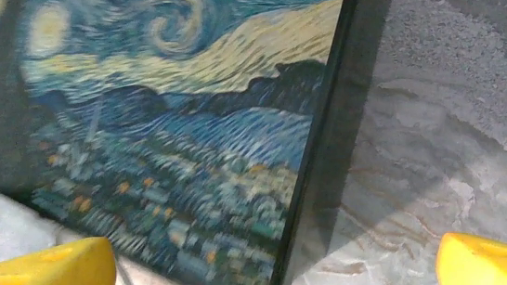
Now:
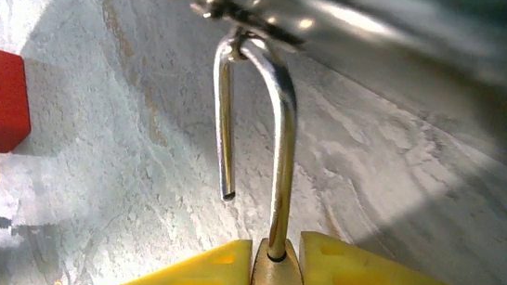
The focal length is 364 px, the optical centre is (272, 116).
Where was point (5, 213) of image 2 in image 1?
out of view
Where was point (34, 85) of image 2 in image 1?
out of view
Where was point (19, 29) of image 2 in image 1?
out of view
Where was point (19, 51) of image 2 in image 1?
out of view
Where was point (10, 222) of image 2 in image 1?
out of view
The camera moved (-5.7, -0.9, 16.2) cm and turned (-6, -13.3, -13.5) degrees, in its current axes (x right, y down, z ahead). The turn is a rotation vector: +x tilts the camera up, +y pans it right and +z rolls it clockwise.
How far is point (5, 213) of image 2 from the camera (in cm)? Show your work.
Match in image 1: out of view, so can't triangulate
Depth by eye ~ 21.9 cm
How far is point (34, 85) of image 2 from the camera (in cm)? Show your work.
Match in image 1: out of view, so can't triangulate
Depth by eye ~ 22.8 cm
